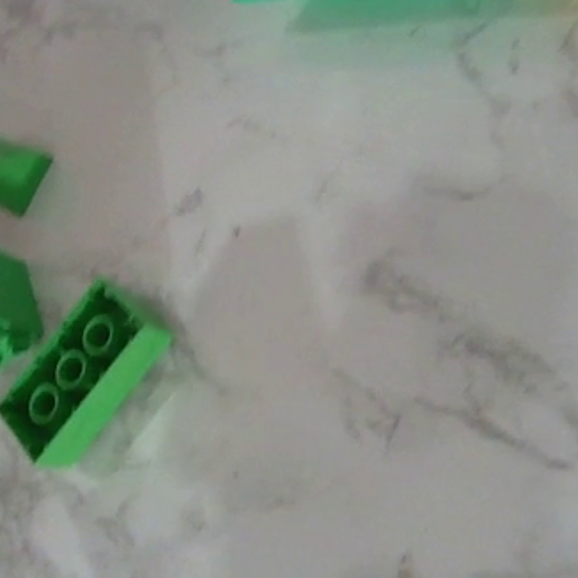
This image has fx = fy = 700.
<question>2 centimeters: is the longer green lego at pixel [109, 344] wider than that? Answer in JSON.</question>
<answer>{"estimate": true}</answer>
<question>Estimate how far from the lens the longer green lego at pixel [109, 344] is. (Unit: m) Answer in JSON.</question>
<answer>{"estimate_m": 0.248}</answer>
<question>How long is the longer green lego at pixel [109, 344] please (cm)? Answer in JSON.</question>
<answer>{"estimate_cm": 6.6}</answer>
